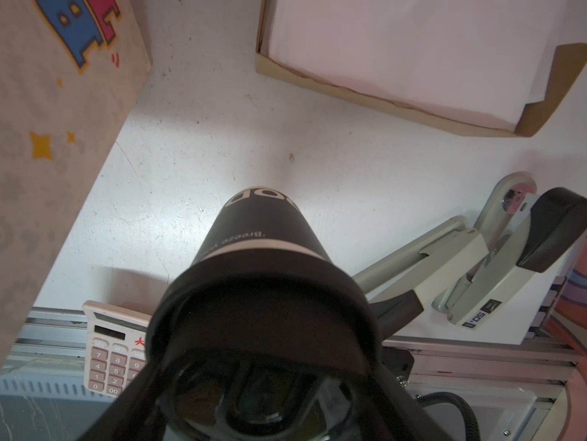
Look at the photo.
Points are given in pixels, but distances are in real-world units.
A straight line from pixel (386, 226) to pixel (169, 414) would be 253 millimetres long.
The range from the camera to pixel (289, 420) is 73 millimetres.
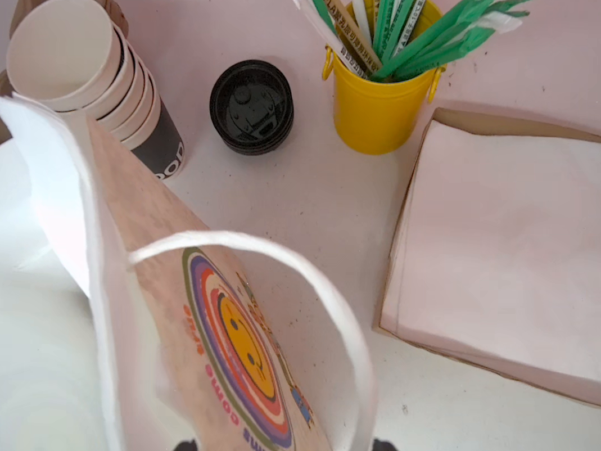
A straight line from pixel (483, 427) to pixel (415, 204) would be 204 millimetres long.
The range from the camera to pixel (402, 156) is 435 millimetres.
